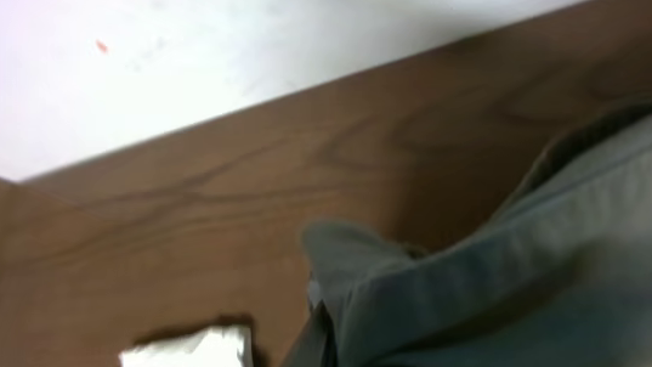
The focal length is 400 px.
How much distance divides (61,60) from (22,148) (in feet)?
0.743

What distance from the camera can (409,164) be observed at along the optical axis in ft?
1.417

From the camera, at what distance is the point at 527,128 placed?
40.0cm

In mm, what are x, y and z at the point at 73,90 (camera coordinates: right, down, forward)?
(-293, -108, 465)

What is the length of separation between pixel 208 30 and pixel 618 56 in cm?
42.4

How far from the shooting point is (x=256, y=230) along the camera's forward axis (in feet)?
1.550

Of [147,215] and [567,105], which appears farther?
[147,215]

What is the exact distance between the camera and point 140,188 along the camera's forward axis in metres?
0.558

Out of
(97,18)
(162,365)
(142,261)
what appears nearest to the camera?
(97,18)

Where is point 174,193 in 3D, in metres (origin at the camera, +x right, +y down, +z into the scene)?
(-0.202, 0.014, 0.535)

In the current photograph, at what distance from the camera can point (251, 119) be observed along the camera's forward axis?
530 mm

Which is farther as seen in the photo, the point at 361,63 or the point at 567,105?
the point at 361,63

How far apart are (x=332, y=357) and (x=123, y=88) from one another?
490 millimetres

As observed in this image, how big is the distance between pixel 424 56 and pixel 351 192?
0.188m

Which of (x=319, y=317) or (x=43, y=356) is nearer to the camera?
(x=319, y=317)

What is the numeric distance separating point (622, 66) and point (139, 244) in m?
0.600

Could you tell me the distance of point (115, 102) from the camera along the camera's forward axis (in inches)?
19.49

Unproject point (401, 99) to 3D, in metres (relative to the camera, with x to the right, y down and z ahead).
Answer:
(0.089, -0.100, 0.461)

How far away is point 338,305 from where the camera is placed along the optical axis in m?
0.088

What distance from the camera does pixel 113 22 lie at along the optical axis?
381 millimetres

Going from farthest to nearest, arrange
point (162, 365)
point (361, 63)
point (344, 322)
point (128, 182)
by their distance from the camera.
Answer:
point (128, 182), point (361, 63), point (162, 365), point (344, 322)

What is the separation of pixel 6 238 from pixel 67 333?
215mm

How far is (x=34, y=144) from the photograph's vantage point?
55.8 centimetres
